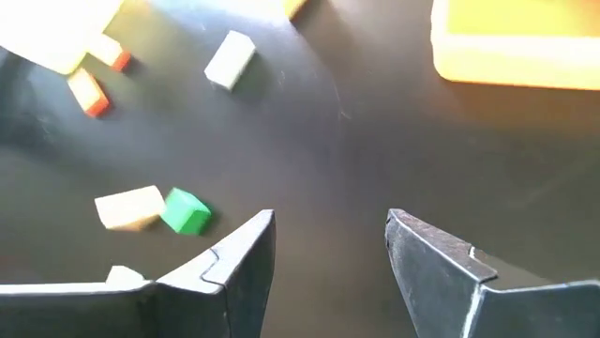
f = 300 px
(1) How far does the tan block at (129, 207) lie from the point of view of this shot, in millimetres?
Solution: about 333 millimetres
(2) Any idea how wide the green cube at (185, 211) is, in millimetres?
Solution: about 47 millimetres
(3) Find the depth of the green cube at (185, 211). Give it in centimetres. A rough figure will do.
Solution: about 30 centimetres
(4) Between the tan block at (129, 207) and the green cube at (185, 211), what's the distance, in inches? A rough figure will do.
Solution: about 3 inches
